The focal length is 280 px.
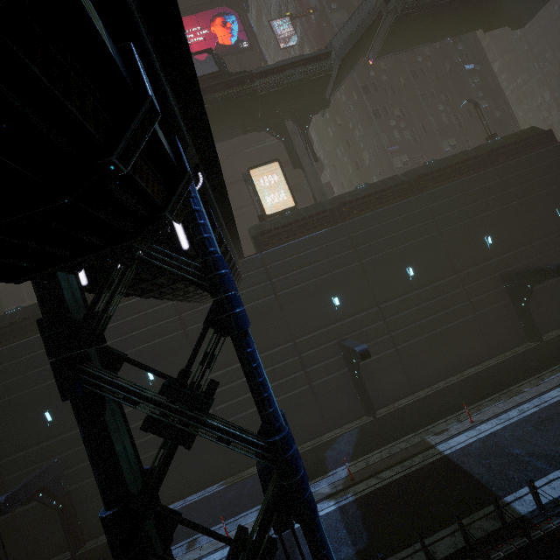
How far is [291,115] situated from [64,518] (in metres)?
30.3

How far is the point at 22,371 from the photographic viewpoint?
16.2m

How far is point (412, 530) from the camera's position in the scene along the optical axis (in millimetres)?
9242

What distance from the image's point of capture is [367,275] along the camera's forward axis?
1856 centimetres

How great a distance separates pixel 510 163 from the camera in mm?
20000

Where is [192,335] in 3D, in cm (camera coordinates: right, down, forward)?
(-537, 340, 1711)

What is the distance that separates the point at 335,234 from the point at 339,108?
25121mm

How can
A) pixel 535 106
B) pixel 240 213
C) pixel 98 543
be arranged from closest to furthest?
pixel 98 543
pixel 240 213
pixel 535 106

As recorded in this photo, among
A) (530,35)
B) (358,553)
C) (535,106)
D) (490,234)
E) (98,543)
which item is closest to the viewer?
(358,553)

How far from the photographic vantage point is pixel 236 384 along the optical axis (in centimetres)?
1702

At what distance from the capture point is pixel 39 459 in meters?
15.8

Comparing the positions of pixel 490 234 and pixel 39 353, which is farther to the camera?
pixel 490 234

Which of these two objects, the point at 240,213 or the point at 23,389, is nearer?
the point at 23,389

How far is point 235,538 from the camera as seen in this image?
489cm

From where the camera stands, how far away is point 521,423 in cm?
1202

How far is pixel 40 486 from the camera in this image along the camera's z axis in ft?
46.6

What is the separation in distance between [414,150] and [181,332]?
3174 cm

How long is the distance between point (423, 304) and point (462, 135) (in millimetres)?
26140

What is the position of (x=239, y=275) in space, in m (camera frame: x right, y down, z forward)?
(-2.07, -0.24, 14.22)

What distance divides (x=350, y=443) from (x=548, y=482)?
27.0 ft

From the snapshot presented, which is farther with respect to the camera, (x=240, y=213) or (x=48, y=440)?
(x=240, y=213)

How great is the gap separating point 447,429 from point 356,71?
114ft

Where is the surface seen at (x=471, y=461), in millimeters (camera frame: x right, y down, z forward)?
(7554, 7173, 11062)
